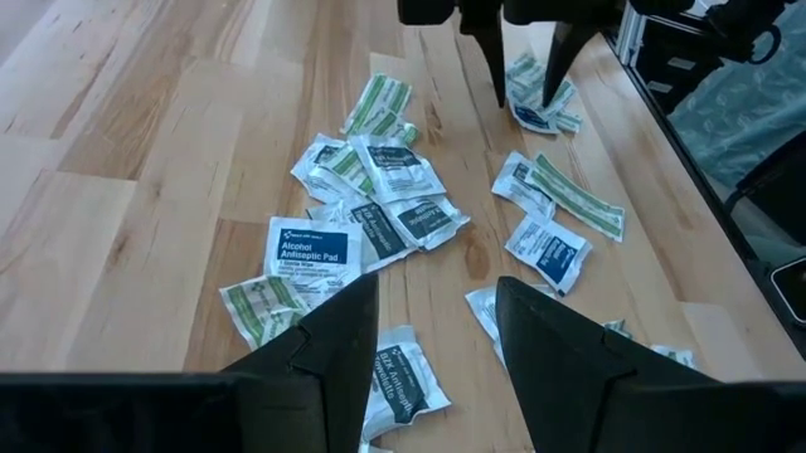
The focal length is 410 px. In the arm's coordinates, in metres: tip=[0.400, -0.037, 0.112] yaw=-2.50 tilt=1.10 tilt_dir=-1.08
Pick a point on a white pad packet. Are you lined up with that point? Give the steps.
White pad packet: at (311, 247)
Going straight down, the gripper lands at: (364, 418)
Error right in the picture ≈ -0.037 m
Error up in the picture ≈ 0.084 m
Picture right, in the arm's axes = (cos(yaw), sin(yaw)) = (cos(-2.50), sin(-2.50)) = (-0.801, -0.598)
Picture up, in the arm's axes = (-sin(yaw), cos(yaw)) = (0.598, -0.801)
Move = error right · picture right + error up · picture up = -0.037 · (-0.801, -0.598) + 0.084 · (0.598, -0.801) = (0.080, -0.045) m
Goal = tip + move = (0.400, -0.037) + (0.080, -0.045) = (0.480, -0.082) m
Distance to move = √(0.080² + (-0.045)²) = 0.092 m
Lined up (within 0.02 m)? 0.092 ≥ 0.02, so no
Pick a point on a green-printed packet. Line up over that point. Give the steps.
Green-printed packet: at (265, 302)
Going straight down, the gripper lands at: (364, 418)
Error right in the picture ≈ -0.053 m
Error up in the picture ≈ 0.043 m
Picture right, in the arm's axes = (cos(yaw), sin(yaw)) = (cos(-2.50), sin(-2.50)) = (-0.801, -0.598)
Picture up, in the arm's axes = (-sin(yaw), cos(yaw)) = (0.598, -0.801)
Move = error right · picture right + error up · picture up = -0.053 · (-0.801, -0.598) + 0.043 · (0.598, -0.801) = (0.068, -0.003) m
Goal = tip + move = (0.400, -0.037) + (0.068, -0.003) = (0.468, -0.040) m
Distance to move = √(0.068² + (-0.003)²) = 0.068 m
Lined up to begin with (within 0.02 m)? 0.068 ≥ 0.02, so no
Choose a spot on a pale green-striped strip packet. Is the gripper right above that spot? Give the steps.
Pale green-striped strip packet: at (600, 214)
Going straight down, the gripper lands at: (364, 418)
Error right in the picture ≈ 0.173 m
Error up in the picture ≈ 0.160 m
Picture right, in the arm's axes = (cos(yaw), sin(yaw)) = (cos(-2.50), sin(-2.50)) = (-0.801, -0.598)
Picture up, in the arm's axes = (-sin(yaw), cos(yaw)) = (0.598, -0.801)
Move = error right · picture right + error up · picture up = 0.173 · (-0.801, -0.598) + 0.160 · (0.598, -0.801) = (-0.043, -0.232) m
Goal = tip + move = (0.400, -0.037) + (-0.043, -0.232) = (0.357, -0.269) m
Distance to move = √((-0.043)² + (-0.232)²) = 0.236 m
Lined up (within 0.02 m)? 0.236 ≥ 0.02, so no
